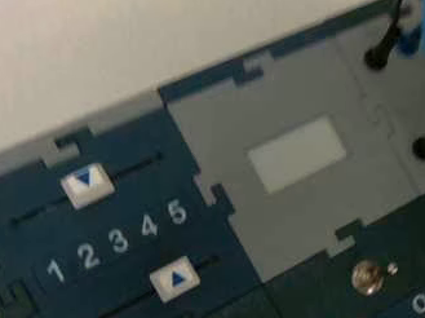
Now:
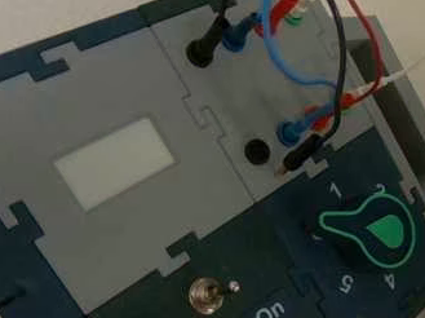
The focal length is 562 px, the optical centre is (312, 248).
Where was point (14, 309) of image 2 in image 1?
[208, 271]
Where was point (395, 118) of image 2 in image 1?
out of view
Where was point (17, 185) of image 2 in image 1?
[217, 170]
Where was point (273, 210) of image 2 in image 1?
out of view
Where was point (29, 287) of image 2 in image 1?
[221, 255]
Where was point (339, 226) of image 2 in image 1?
out of view
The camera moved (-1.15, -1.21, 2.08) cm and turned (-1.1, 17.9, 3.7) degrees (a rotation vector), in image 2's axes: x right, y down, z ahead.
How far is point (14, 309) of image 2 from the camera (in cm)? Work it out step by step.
Same point in image 1: (208, 271)
Lens distortion: small
With the camera's turn undone = (208, 271) rotated by (1.1, -17.9, -3.7) degrees = (10, 276)
Disparity in y = 276 - 309 = -33 px
Pixels from centre = 276 - 248 = 28 px
Depth = (focal length * move down - pixels from centre * move ahead) / disparity = (562 * (-1.21) - 28 * 2.08) / (-33) = (-680.02 - 58.24) / (-33) = -738.26 / (-33) = 22.4 cm
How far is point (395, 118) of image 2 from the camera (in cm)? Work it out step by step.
Same point in image 1: out of view, so can't triangulate
Depth by eye: about 36.3 cm
